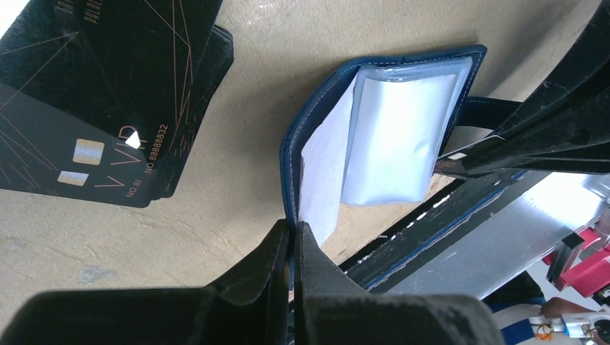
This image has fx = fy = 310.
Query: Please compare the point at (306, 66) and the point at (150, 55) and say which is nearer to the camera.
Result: point at (150, 55)
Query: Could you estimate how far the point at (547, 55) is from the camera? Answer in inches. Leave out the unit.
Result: 8.6
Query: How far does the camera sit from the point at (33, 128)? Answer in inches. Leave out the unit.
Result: 4.0
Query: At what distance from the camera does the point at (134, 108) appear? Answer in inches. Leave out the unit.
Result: 4.4
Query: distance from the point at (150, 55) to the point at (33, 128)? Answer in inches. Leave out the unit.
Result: 1.8
